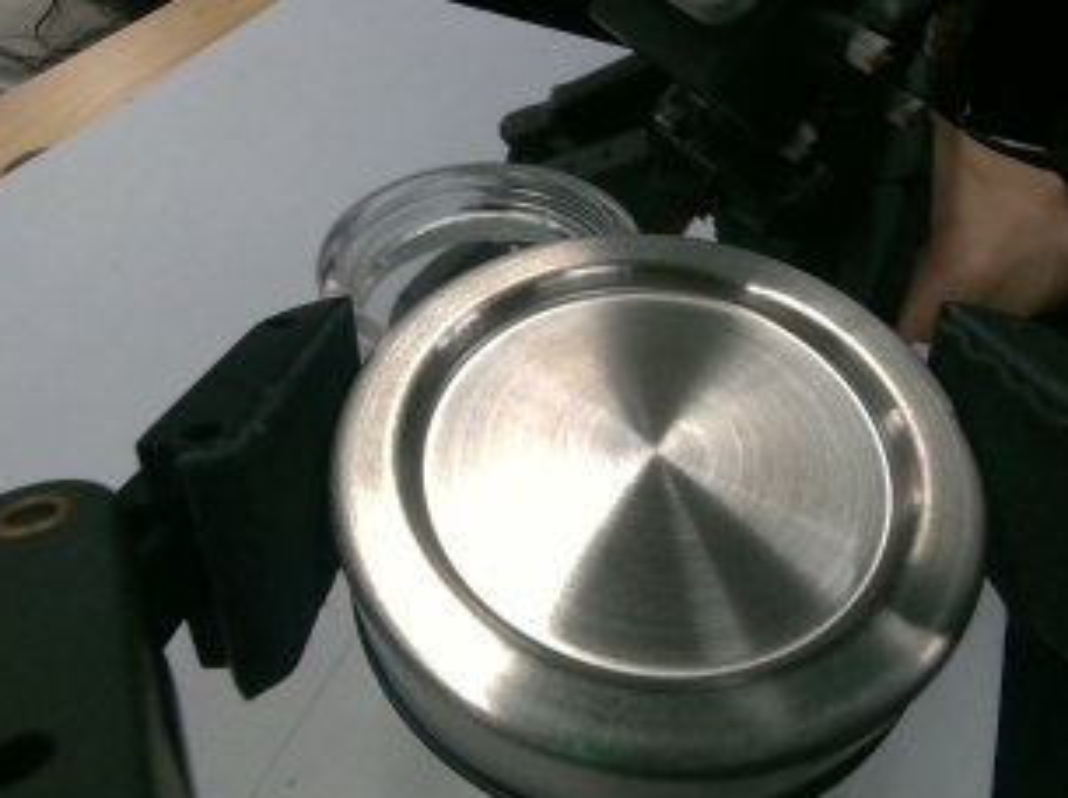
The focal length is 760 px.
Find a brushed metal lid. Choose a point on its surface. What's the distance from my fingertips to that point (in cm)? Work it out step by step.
Where the fingertips would meet: pixel (629, 387), depth ≈ 10.8 cm
Brushed metal lid: pixel (660, 498), depth ≈ 8.5 cm
Ahead = object depth − fingertip depth = 8.5 − 10.8 = -2.3 cm
Right of the fingertips ≈ 0.2 cm
Down from the fingertips ≈ 1.3 cm
Straight-line distance = √(ahead² + right² + down²) = √((-2.3)² + 0.2² + 1.3²) = 2.6 cm
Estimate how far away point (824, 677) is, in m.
0.073
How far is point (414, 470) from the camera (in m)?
0.086
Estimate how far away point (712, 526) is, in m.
0.083
